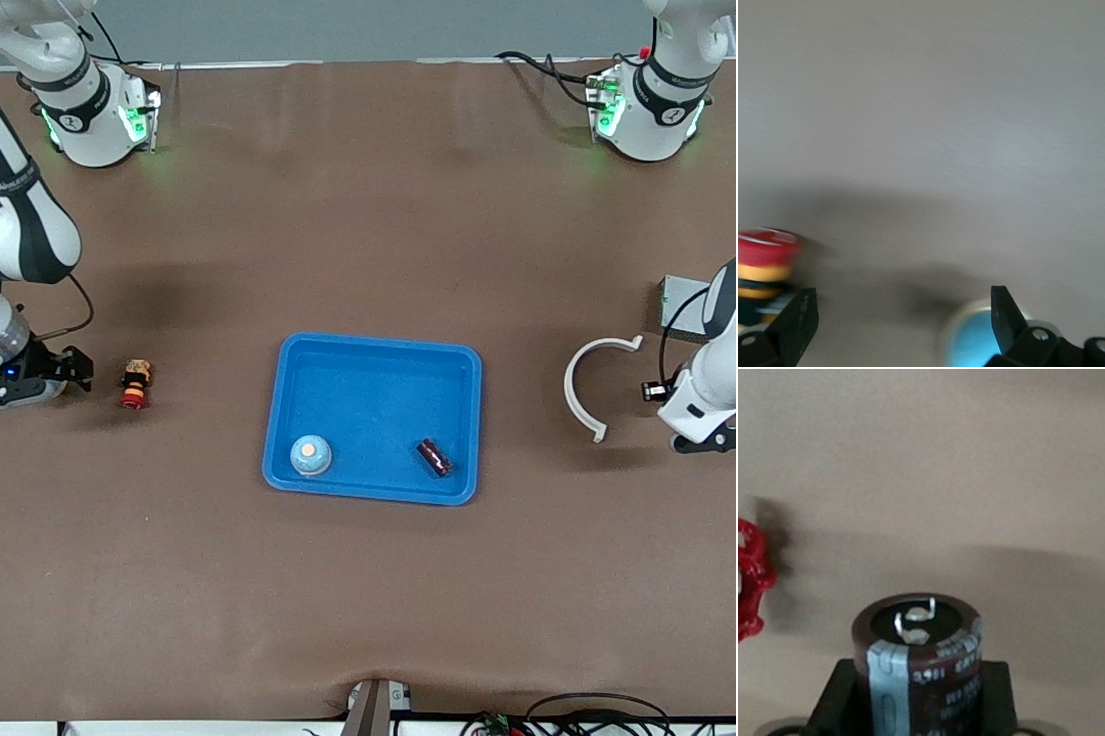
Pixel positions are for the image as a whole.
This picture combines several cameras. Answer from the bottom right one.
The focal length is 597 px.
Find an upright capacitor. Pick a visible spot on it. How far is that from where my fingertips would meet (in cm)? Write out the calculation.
Where the fingertips would meet: at (920, 716), depth ≈ 16.4 cm
Upright capacitor: at (919, 707), depth ≈ 12.7 cm
Forward = object depth - fingertip depth = 12.7 - 16.4 = -3.7 cm
Right of the fingertips ≈ 0.2 cm
Down from the fingertips ≈ -1.6 cm
Straight-line distance = √(forward² + right² + down²) = √((-3.7)² + 0.2² + (-1.6)²) = 4.0 cm
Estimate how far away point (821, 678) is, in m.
0.22
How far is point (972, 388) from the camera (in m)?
0.17
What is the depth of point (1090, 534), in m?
0.18
